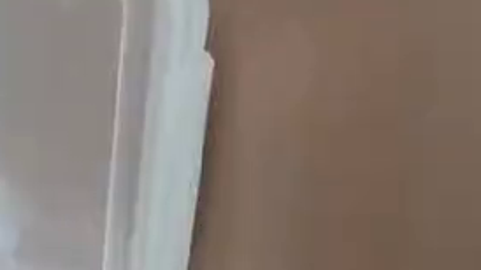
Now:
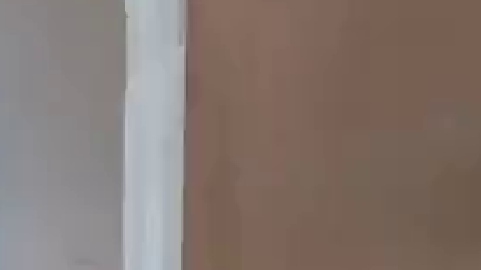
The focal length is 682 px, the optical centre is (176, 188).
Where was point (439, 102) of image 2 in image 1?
[422, 246]
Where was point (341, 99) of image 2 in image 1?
[285, 231]
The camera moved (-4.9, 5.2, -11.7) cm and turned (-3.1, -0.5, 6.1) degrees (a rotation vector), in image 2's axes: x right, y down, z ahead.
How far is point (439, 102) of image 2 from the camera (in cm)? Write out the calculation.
Match in image 1: (422, 246)
Lens distortion: small
Without the rotation = (422, 246) rotated by (3.1, 0.5, -6.1) degrees = (431, 182)
Parallax in y = 182 - 102 = 80 px
Pixels from centre = 182 - 188 = -6 px
Depth = (focal length × move down - pixels from centre × move ahead) / parallax = (682 × 5.2 - (-6) × (-11.7)) / 80 = (3546.4 - 70.2) / 80 = 3476.2 / 80 = 43.5 cm
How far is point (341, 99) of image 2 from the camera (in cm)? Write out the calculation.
Match in image 1: (285, 231)
Lens distortion: small
Without the rotation = (285, 231) rotated by (3.1, 0.5, -6.1) degrees = (293, 182)
Parallax in y = 182 - 99 = 83 px
Pixels from centre = 182 - 188 = -6 px
Depth = (focal length × move down - pixels from centre × move ahead) / parallax = (682 × 5.2 - (-6) × (-11.7)) / 83 = (3546.4 - 70.2) / 83 = 3476.2 / 83 = 41.9 cm
